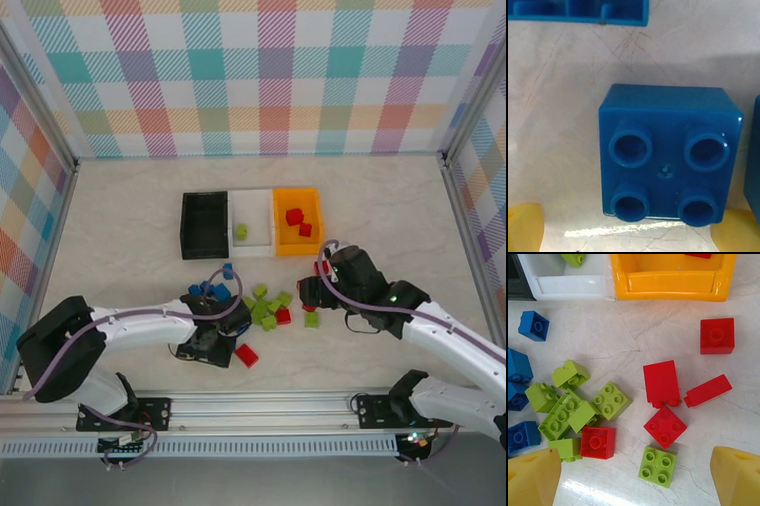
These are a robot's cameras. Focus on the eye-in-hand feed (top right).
What's the planar correction from the current tool axis to the blue lego at 669,151?
=> Move 0.008 m right and 0.040 m up.
What distance is the blue lego at 669,151 from the camera at?
=> Close to 0.058 m.
